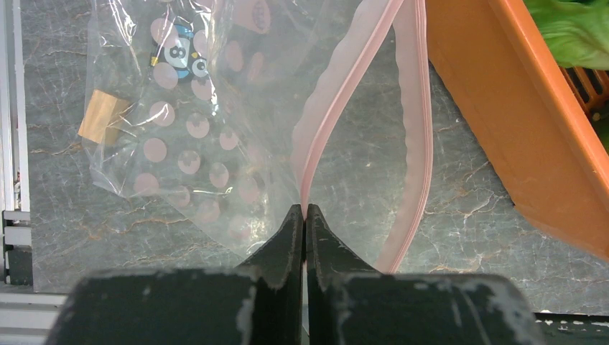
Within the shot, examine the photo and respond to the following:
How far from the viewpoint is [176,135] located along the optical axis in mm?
330

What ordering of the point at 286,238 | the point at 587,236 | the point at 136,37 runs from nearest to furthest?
the point at 286,238
the point at 587,236
the point at 136,37

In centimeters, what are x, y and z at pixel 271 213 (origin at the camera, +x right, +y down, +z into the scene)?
(-4.2, 4.4, 33.7)

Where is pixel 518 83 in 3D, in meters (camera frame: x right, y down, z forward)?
(0.134, -0.058, 0.197)

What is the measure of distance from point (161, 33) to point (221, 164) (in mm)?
149

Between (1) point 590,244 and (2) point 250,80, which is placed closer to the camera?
(1) point 590,244

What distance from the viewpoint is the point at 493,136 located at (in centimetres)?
27.4

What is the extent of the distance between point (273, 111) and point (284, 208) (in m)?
0.104

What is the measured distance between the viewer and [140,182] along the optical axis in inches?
13.18

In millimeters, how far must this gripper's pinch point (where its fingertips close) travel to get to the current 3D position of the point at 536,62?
146

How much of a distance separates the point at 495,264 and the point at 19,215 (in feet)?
1.773

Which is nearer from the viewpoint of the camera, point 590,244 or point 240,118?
point 590,244

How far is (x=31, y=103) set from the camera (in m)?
0.327

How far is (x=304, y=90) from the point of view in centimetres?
32.7

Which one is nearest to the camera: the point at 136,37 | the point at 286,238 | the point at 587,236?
the point at 286,238

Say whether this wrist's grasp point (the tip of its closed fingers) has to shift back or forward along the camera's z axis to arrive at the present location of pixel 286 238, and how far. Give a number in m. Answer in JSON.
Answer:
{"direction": "back", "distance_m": 0.047}

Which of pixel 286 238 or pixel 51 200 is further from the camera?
pixel 51 200

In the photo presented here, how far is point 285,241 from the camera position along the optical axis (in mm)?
99

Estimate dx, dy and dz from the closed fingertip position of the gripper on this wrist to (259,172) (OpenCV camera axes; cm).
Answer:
(-5.1, -1.9, 18.3)

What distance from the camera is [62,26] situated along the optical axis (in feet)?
1.049

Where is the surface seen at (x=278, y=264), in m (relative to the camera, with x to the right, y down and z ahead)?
(-0.008, 0.024, 0.081)

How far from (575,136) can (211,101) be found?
301 mm

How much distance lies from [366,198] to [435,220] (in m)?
0.080

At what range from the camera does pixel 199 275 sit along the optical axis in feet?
0.111

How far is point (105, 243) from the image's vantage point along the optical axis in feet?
1.118

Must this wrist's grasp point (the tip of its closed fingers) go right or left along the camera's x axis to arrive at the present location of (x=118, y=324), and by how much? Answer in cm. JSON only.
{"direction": "left", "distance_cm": 1.7}
